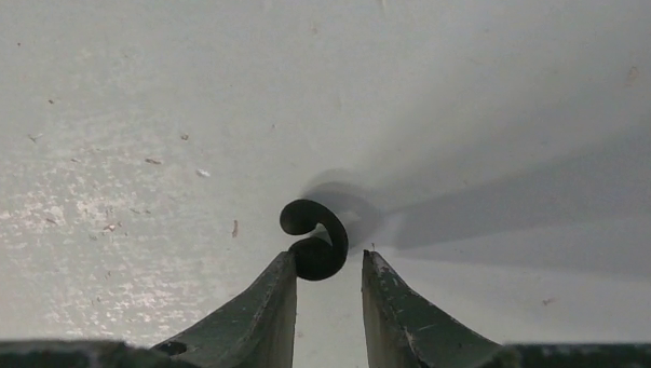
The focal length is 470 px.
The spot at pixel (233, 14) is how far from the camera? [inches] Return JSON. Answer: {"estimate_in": 5.4}
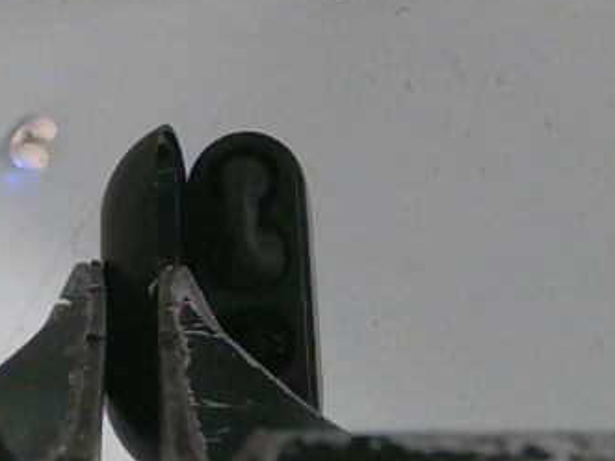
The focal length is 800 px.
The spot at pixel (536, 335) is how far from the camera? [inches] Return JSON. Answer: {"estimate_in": 14.6}
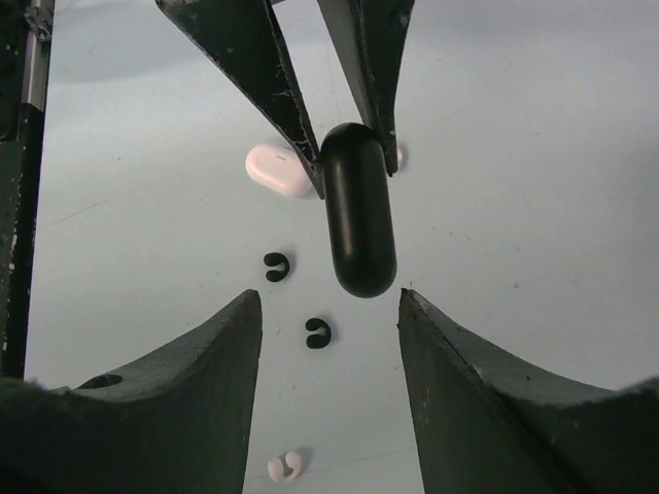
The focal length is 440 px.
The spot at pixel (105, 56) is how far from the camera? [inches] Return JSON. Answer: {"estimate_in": 18.6}
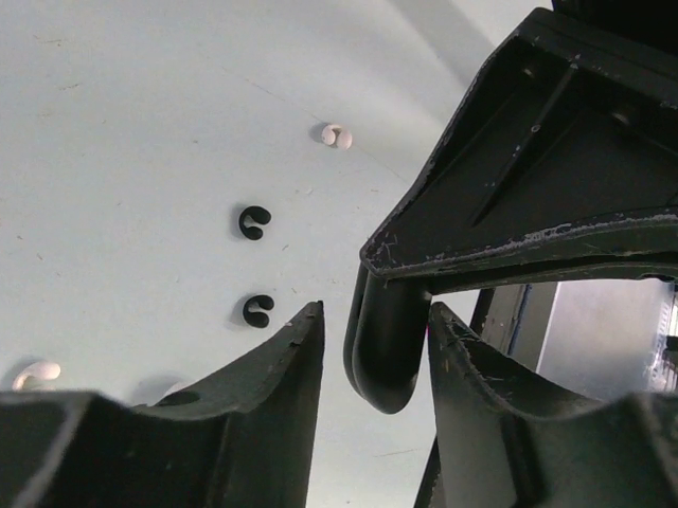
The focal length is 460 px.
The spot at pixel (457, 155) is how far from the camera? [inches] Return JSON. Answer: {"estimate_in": 5.2}
